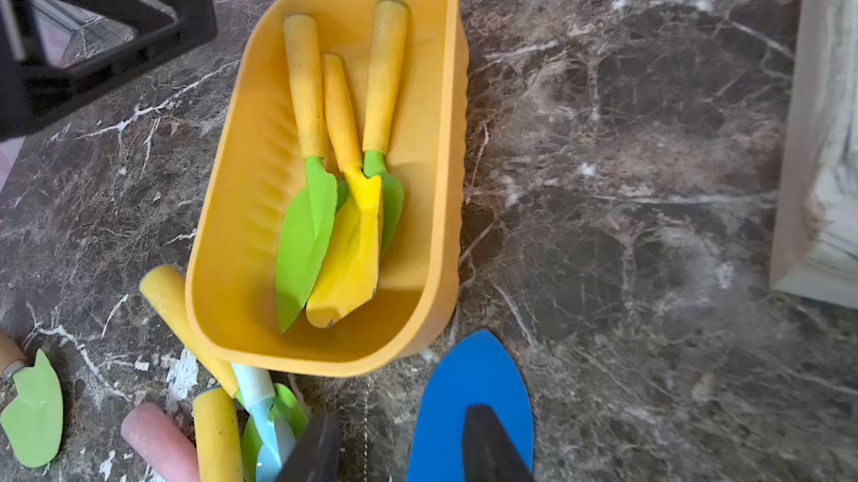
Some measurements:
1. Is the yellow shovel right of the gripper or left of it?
left
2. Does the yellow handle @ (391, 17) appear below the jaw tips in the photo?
no
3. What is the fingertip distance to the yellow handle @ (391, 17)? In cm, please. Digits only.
25.5
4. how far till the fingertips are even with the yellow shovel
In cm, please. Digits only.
13.3
